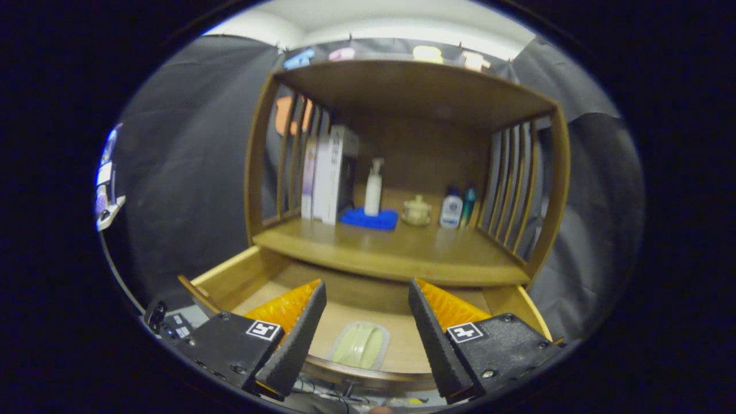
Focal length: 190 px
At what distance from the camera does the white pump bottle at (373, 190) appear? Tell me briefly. The camera is 21.6 in from the white pump bottle at (373, 190).
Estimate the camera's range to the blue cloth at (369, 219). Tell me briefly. 18.4 in or so.
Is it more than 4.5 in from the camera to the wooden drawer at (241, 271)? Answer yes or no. yes
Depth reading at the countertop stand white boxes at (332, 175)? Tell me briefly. It's 17.2 in away.
